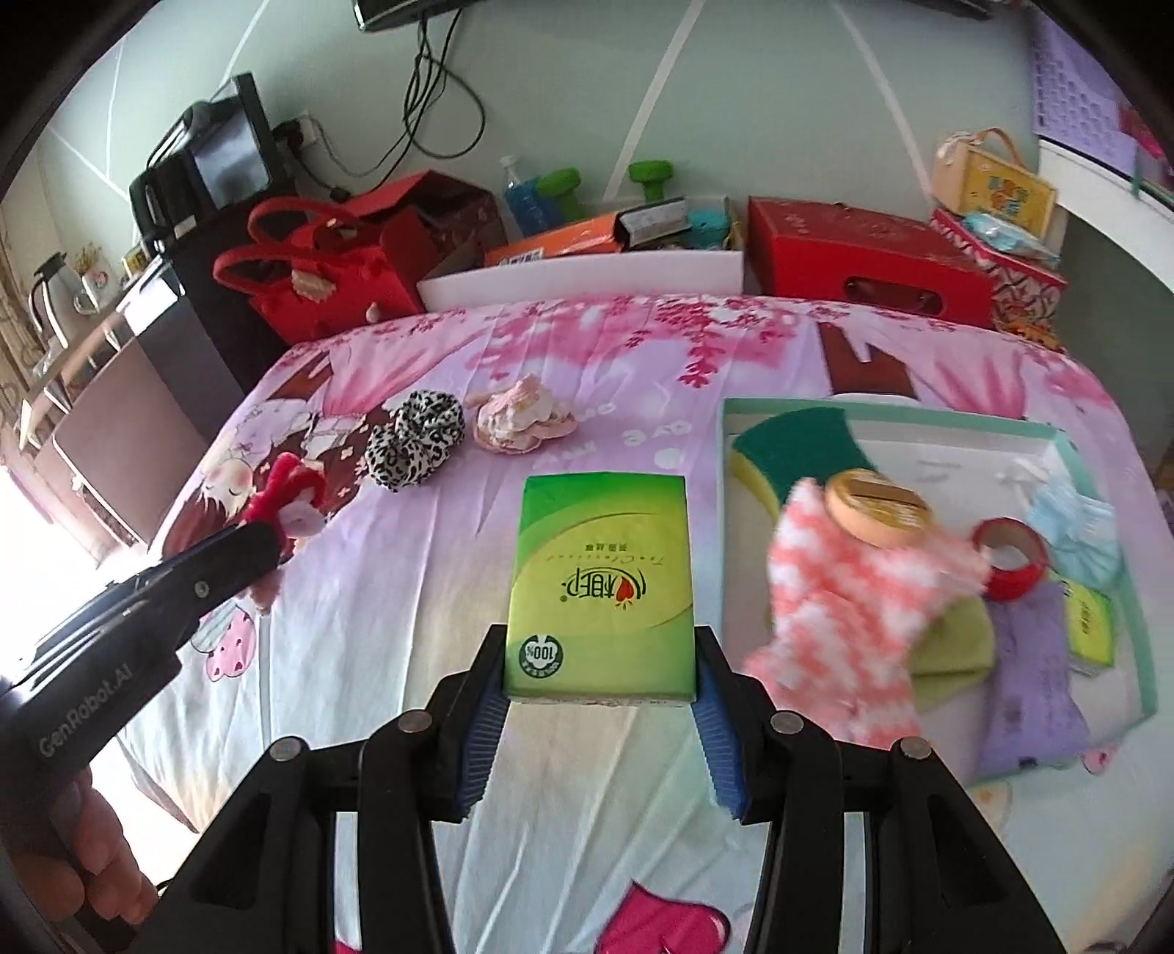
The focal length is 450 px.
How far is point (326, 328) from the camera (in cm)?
56.3
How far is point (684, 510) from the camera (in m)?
0.122
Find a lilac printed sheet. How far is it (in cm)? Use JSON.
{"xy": [596, 803], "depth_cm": 16.9}
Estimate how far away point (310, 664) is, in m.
0.229
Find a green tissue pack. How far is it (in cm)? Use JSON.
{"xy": [601, 597], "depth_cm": 10.9}
